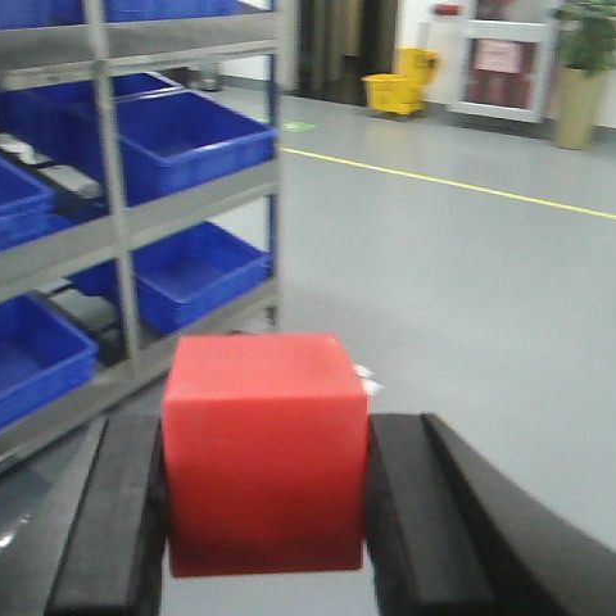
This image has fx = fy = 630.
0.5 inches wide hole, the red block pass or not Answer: no
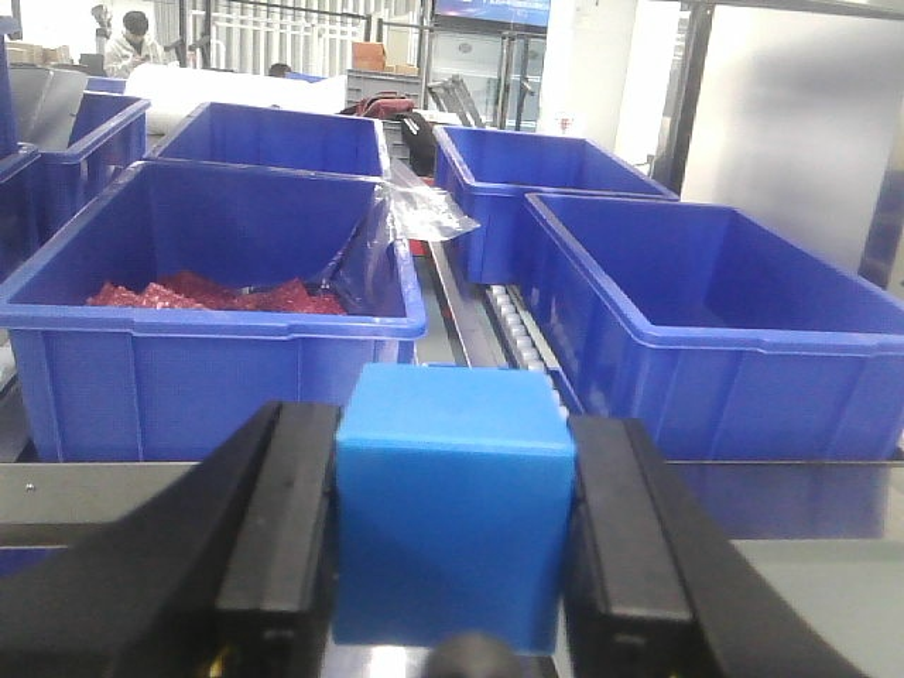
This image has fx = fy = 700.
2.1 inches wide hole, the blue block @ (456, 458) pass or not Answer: yes
